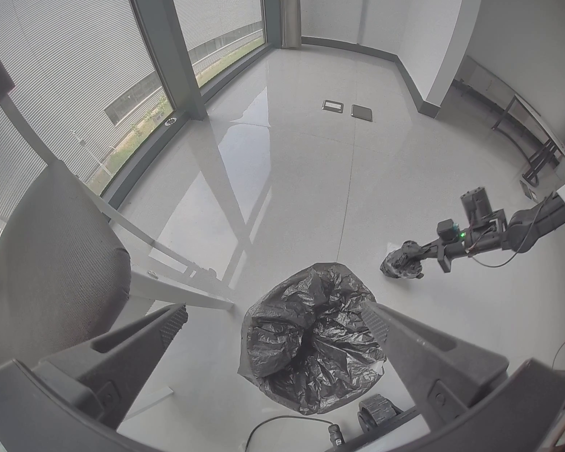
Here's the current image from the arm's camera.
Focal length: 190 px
Prompt: please estimate depth for point (234, 237)
No need to be exact.
Response: Roughly 594 millimetres from the viewpoint.

Prompt: Need depth of point (381, 243) from the camera. No need to be exact.
Response: About 595 millimetres from the camera.

Prompt: Give the depth of point (260, 278) relative to the camera. No need to be exact.
Response: I'd estimate 543 millimetres.

Prompt: What distance separates point (383, 122) from the camera? No need to be exact.
Response: Estimated at 896 millimetres.

Prompt: distance between point (234, 237) and point (260, 278)? No need to be exact.
Response: They're about 155 millimetres apart.

Prompt: Need depth of point (148, 113) from the camera. No need to be exact.
Response: 688 millimetres or so.

Prompt: What is the range offset of point (217, 70) behind point (333, 374)? No need to be exact.
Response: Around 744 millimetres deeper.

